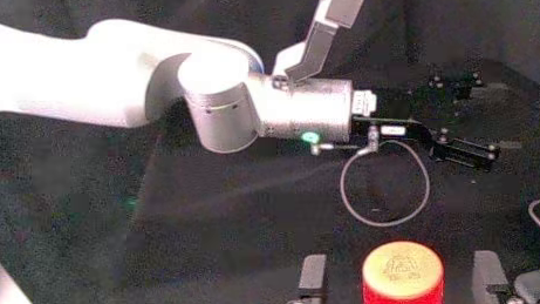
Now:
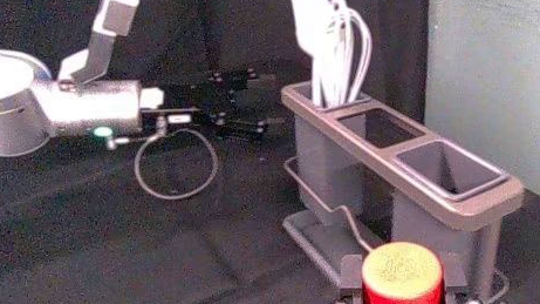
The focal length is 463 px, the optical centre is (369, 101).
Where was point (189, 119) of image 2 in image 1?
[403, 131]
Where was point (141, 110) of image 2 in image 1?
[352, 117]
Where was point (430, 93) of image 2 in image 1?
out of view
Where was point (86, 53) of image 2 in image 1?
[302, 47]
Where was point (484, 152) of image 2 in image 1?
out of view
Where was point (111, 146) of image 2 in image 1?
[315, 151]
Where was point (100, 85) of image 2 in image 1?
[312, 83]
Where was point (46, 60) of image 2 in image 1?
[259, 52]
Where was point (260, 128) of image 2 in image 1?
[491, 153]
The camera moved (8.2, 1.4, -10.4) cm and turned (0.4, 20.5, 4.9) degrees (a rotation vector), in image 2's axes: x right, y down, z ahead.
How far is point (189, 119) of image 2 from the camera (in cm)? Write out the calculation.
Match in image 1: (403, 131)
Lens distortion: small
With the camera's turn undone = (403, 131) rotated by (-0.4, -20.5, -4.9) degrees = (237, 140)
Disparity in x = 237 - 189 = 48 px
Pixels from centre = 237 - 369 = -132 px
Depth = (focal length · move right - pixels from centre · move ahead) / disparity = (463 · 8.2 - (-132) · (-10.4)) / 48 = (3796.6 - 1372.8) / 48 = 2423.8 / 48 = 50.5 cm
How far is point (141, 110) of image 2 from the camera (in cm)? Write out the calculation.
Match in image 1: (352, 117)
Lens distortion: small
With the camera's turn undone = (352, 117) rotated by (-0.4, -20.5, -4.9) degrees = (178, 131)
Disparity in x = 178 - 141 = 37 px
Pixels from centre = 178 - 369 = -191 px
Depth = (focal length · move right - pixels from centre · move ahead) / disparity = (463 · 8.2 - (-191) · (-10.4)) / 37 = (3796.6 - 1986.4) / 37 = 1810.2 / 37 = 48.9 cm
